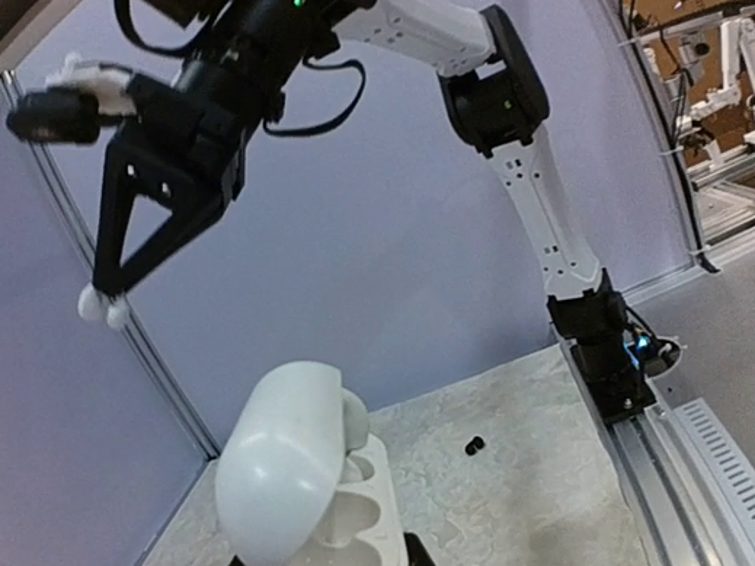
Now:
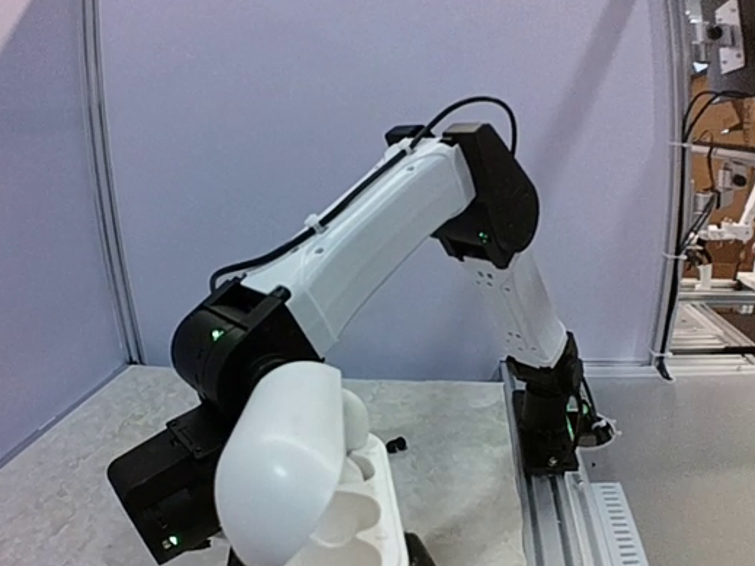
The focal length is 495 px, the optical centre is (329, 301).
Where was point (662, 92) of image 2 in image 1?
[588, 0]
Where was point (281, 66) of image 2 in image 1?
hidden
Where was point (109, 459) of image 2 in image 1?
[215, 556]
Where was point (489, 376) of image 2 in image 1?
[544, 341]
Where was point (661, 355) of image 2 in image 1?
[700, 252]
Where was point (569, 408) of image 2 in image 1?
[626, 343]
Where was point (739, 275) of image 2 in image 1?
[746, 137]
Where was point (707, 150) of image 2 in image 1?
[658, 34]
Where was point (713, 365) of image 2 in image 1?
out of view
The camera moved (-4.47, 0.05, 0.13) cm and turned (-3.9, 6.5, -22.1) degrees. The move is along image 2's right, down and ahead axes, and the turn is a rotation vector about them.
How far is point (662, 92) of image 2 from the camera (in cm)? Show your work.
Match in image 1: (588, 0)
Lens distortion: too large to triangulate
Estimated depth ≈ 61.0 cm
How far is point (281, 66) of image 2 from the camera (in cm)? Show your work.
Match in image 1: hidden, so can't triangulate
Estimated depth ≈ 74.9 cm
